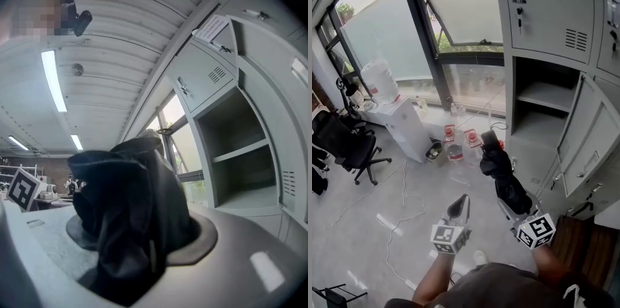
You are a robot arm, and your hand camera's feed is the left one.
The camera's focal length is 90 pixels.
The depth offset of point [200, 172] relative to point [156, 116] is -101 cm.
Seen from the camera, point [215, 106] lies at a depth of 35 cm.
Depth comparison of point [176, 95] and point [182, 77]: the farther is point [176, 95].
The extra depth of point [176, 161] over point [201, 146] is 118 cm.
